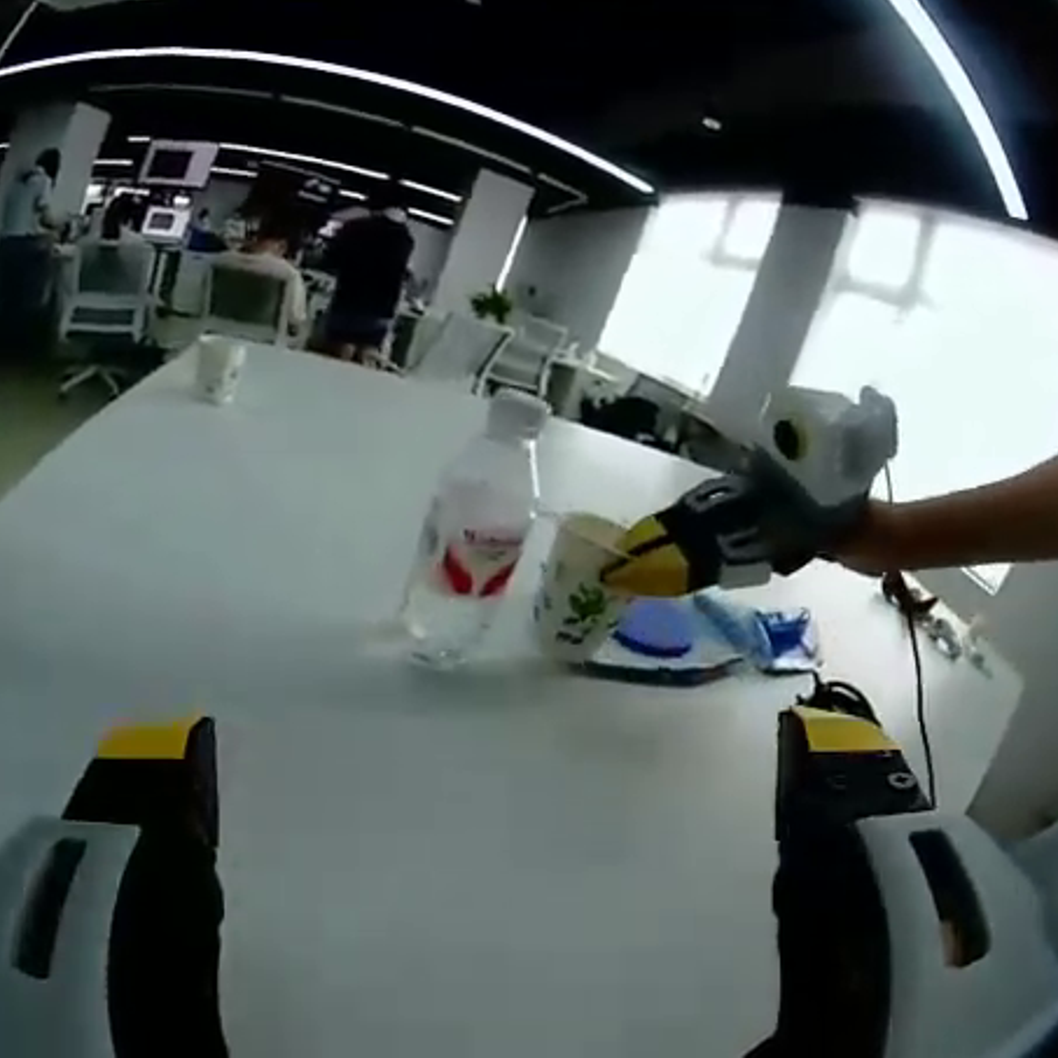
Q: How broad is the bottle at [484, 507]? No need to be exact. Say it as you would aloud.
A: Six centimetres
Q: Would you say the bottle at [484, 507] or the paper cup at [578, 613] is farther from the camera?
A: The paper cup
